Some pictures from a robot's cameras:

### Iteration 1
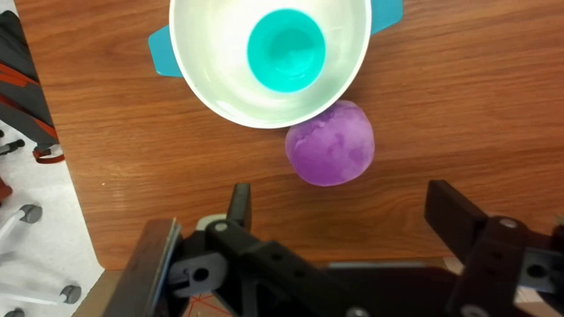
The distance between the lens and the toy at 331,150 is 221 millimetres.
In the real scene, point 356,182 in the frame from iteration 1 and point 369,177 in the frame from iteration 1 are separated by 12 millimetres, point to point.

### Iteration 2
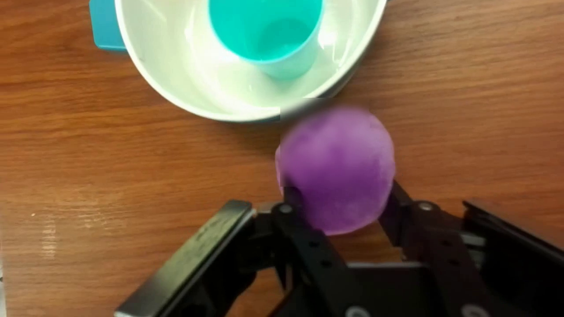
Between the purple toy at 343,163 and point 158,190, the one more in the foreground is the purple toy at 343,163.
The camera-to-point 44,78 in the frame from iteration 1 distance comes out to 290 millimetres.
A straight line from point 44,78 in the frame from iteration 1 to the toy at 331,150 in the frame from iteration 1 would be 264 millimetres long.
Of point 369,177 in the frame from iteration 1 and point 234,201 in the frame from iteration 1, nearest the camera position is point 234,201 in the frame from iteration 1.
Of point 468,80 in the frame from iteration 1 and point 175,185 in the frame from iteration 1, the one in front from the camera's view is point 468,80 in the frame from iteration 1.
